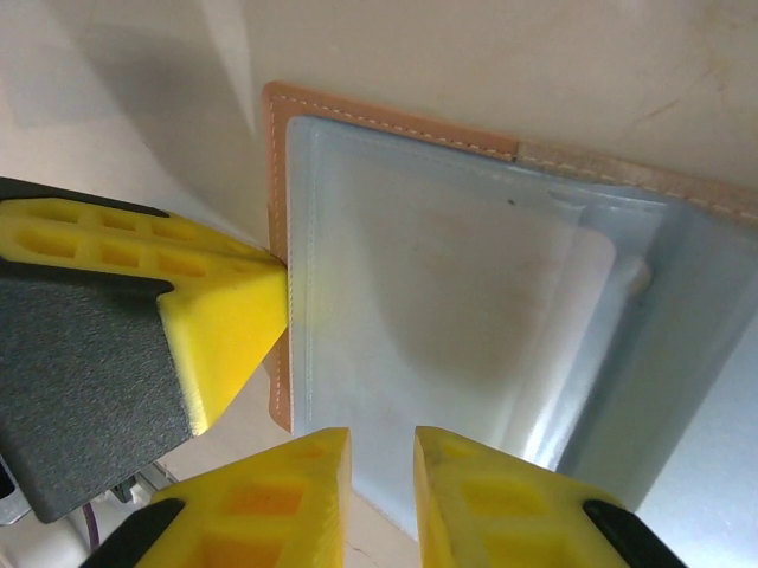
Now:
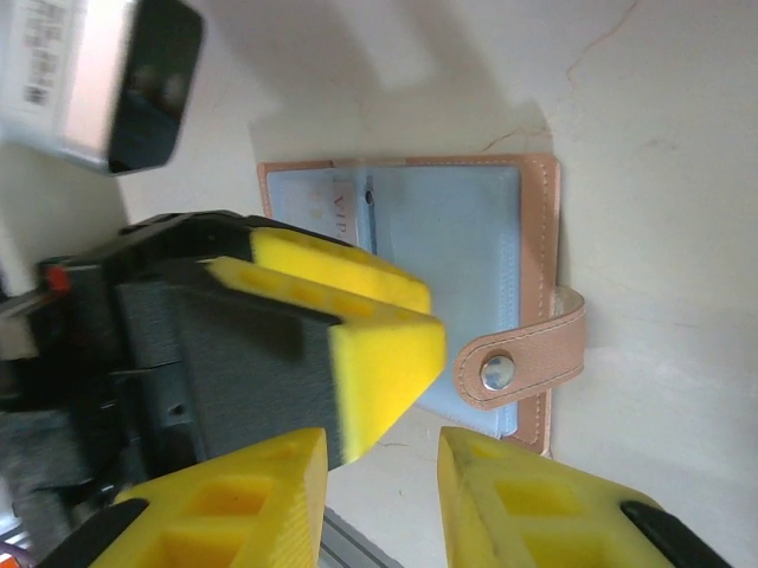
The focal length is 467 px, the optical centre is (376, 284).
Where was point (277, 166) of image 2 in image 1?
[318, 102]
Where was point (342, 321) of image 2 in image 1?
moved
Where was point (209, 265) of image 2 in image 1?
moved
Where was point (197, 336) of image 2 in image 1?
moved
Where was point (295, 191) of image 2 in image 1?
[377, 184]
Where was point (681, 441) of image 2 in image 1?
out of view
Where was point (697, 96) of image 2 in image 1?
out of view
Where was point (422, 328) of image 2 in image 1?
moved
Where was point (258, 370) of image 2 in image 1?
moved
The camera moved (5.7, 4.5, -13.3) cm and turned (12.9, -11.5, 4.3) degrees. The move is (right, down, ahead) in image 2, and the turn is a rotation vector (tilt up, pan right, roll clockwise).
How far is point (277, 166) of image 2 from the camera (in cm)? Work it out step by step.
Same point in image 1: (318, 102)
Lens distortion: small
Corrected for the turn = (318, 102) rotated by (-12.9, 11.5, -4.3) degrees = (404, 217)
Shift in x = 404 − 277 = 127 px
Pixels from centre = 404 − 376 = 28 px
Depth = (focal length × move right − pixels from centre × move ahead) ÷ shift = (467 × 5.7 − 28 × (-13.3)) ÷ 127 = (2661.9 − (-372.4)) ÷ 127 = 3034.3 ÷ 127 = 23.9 cm
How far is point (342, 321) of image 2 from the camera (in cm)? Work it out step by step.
Same point in image 1: it moved, so can't triangulate
Estimated depth ≈ 10.0 cm
